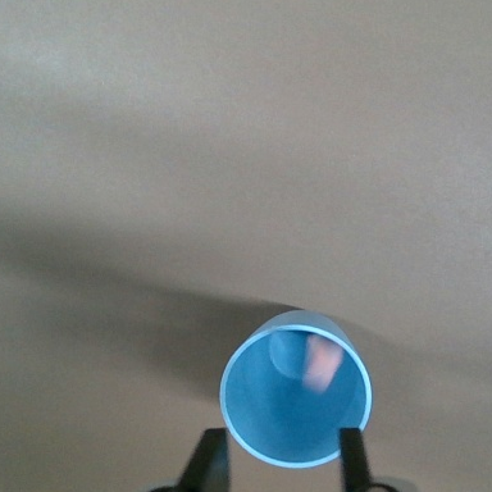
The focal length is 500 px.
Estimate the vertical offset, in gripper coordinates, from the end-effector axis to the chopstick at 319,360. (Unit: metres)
0.023 down
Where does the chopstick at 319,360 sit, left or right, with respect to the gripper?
right
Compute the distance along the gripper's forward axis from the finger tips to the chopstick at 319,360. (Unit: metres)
0.179
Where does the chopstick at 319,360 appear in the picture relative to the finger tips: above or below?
above
